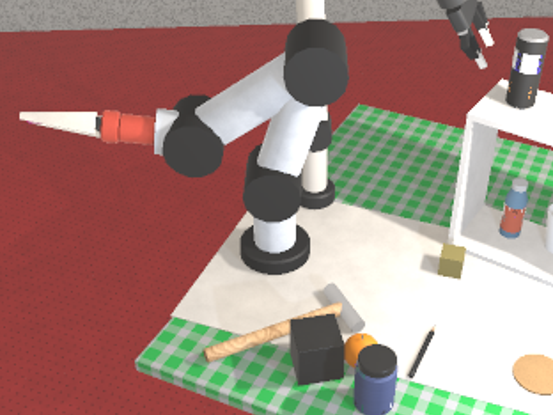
Prompt: So how far is the box at (316, 348) from the can at (527, 68)? Roughly is fine. Say it as you would aloud.
Response: Sixty centimetres

Prompt: So how far is the jar at (374, 380) from the point at (344, 304)? Roughly is fine. Say it as you would aloud.
Response: Twenty-four centimetres

Prompt: So how far is the bottle at (514, 210) from the point at (31, 316)? Roughly is fine. Say it as you would aloud.
Response: One hundred eighty-two centimetres

Prompt: So how far is the point at (357, 407) from the point at (474, 41)? Roughly is fine. Say it as you would aloud.
Response: Sixty-nine centimetres

Prompt: So how far is the point at (440, 268) from the point at (332, 355)? Roughly is fine. Say it as you would aloud.
Response: Thirty-four centimetres

Prompt: How far into the scene is the jar at (374, 380), counting from the camera? Roughly is fine. Say it as you would aloud.
Response: One hundred eleven centimetres

